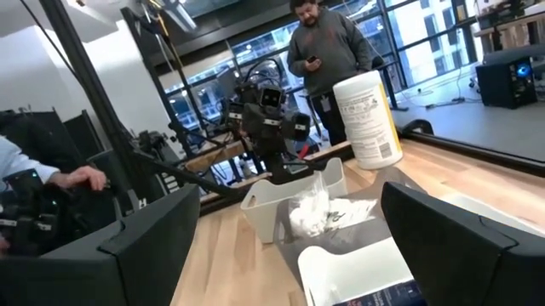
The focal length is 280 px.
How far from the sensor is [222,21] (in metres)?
4.162

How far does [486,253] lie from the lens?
2.47 inches

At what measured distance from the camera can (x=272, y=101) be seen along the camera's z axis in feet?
1.998

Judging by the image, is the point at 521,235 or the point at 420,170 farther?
the point at 420,170

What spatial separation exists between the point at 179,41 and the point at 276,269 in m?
4.407

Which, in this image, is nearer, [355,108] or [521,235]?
[521,235]

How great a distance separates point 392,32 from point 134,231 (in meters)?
4.983

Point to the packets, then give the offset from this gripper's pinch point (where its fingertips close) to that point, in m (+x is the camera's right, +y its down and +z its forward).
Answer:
[320,208], offset (0.062, 0.065, 0.308)

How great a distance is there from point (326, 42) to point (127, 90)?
5.933 ft

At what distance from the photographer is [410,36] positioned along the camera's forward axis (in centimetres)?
425.1

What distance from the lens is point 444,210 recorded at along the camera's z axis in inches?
3.13

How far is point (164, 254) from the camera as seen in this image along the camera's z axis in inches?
3.09

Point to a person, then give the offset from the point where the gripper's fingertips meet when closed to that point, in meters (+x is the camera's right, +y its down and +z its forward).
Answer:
[328,51], offset (0.424, -0.805, 2.030)

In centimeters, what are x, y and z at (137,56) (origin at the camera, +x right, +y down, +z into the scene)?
(-120.8, -86.6, 247.2)

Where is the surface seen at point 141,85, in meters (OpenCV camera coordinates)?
(-1.186, -0.615, 2.512)

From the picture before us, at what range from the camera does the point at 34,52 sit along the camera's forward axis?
323.2cm

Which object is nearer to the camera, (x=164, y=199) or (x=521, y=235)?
(x=521, y=235)

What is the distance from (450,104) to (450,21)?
1.403 m

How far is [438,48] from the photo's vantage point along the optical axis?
4217mm
